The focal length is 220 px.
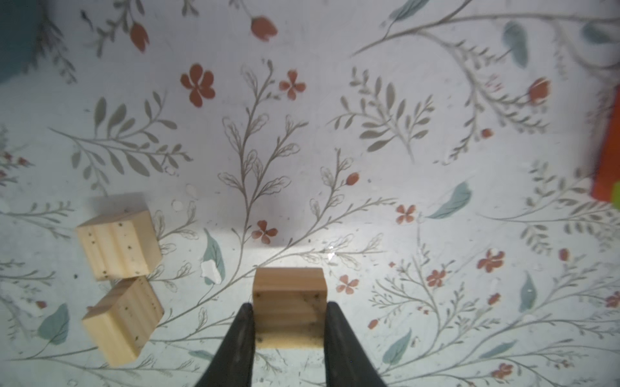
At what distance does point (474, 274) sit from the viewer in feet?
0.464

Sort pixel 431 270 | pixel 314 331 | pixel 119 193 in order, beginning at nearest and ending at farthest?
pixel 314 331 < pixel 119 193 < pixel 431 270

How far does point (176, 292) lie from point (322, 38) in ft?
0.515

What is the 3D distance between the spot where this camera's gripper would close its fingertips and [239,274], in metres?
0.051

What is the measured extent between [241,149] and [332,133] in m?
0.049

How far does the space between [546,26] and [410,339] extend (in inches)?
7.21

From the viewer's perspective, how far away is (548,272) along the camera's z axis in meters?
0.143

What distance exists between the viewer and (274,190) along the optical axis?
121 millimetres

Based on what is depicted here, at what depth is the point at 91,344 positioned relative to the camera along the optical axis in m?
0.145

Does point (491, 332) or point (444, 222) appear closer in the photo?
point (444, 222)

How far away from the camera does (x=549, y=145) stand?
121 mm

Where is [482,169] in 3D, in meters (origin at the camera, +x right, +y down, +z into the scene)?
(0.109, -0.012, 0.123)

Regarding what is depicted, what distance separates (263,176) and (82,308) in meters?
0.141

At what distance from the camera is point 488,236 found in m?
0.135

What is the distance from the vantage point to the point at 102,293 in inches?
5.31

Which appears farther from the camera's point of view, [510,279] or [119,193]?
[510,279]

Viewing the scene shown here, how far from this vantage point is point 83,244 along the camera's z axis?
4.35 inches

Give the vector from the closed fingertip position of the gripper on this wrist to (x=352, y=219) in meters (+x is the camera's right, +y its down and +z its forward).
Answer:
(0.036, -0.036, 0.034)

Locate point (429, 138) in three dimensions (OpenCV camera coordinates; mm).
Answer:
(75, -27, 117)

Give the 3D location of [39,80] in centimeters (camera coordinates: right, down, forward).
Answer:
(-11.9, -5.0, 10.3)

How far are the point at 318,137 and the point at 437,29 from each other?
7.3 cm

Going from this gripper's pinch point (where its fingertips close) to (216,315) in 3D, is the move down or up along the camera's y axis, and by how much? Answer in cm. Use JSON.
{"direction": "down", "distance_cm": 2.5}

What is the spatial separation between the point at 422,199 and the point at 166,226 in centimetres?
14.9

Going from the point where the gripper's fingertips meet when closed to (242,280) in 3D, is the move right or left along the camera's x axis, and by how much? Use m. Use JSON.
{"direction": "left", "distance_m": 0.030}

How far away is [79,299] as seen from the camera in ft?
0.444

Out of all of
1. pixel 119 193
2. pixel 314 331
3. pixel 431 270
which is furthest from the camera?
pixel 431 270

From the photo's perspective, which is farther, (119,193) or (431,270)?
(431,270)
